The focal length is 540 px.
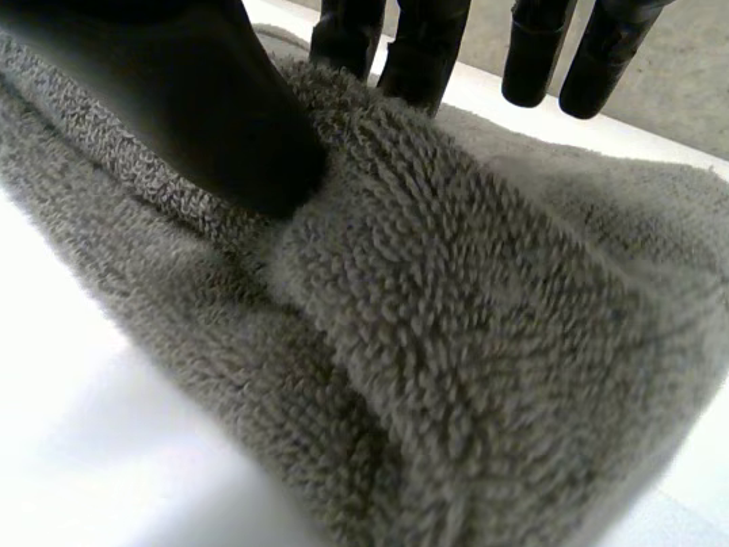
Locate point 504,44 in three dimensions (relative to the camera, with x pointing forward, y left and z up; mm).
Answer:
(653, -175, 286)

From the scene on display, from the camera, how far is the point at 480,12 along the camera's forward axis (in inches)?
26.01

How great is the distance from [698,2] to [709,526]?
0.537 m

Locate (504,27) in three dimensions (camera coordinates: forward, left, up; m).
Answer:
(0.647, -0.173, 0.304)

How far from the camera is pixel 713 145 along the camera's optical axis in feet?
1.783

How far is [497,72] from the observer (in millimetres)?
665

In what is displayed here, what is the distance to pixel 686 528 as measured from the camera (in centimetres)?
17.8

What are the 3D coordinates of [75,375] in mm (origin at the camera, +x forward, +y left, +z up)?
(177, 96, -34)

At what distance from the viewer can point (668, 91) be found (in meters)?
0.556

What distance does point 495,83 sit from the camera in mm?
621

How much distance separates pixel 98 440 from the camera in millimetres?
161

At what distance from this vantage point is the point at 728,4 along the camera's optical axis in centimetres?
50.4

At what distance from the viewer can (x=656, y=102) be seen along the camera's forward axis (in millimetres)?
566
